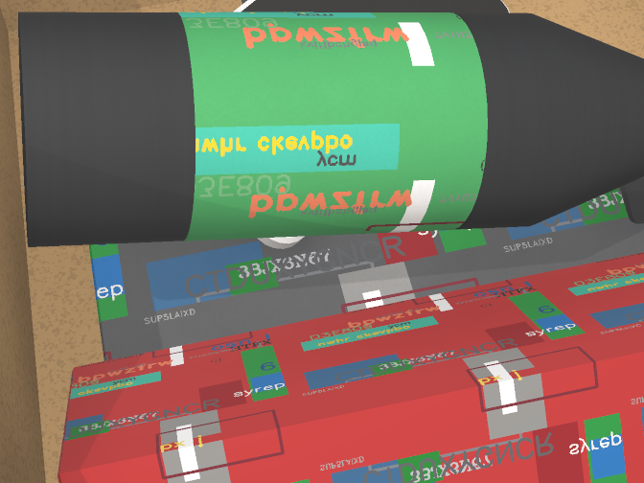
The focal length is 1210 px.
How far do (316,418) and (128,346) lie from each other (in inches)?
4.13

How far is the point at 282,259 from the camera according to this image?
399 millimetres

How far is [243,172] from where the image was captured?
0.296 metres

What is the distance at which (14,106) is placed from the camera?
50.1cm

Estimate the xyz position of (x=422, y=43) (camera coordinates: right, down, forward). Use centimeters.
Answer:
(2.6, -5.1, 31.1)

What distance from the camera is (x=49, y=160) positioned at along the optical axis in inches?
11.15

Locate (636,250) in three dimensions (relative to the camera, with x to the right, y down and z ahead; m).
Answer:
(0.102, 0.003, 0.397)

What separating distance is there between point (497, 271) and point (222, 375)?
107 millimetres

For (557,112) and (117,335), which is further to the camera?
(117,335)

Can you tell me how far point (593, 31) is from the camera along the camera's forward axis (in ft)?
1.689

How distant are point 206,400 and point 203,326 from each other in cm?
6.9

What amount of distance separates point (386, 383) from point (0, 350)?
12.2 cm

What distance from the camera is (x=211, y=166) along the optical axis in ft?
0.964

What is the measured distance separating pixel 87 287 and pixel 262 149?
0.167 m

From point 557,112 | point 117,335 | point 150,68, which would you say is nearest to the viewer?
point 150,68

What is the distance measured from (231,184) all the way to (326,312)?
9.9cm

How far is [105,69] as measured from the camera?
287 mm

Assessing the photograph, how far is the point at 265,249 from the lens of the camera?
1.316ft

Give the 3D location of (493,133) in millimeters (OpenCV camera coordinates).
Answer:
(44, -28, 310)

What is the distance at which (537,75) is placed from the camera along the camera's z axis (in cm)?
31.4

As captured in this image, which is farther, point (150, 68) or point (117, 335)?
point (117, 335)

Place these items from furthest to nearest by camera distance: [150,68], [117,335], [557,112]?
1. [117,335]
2. [557,112]
3. [150,68]
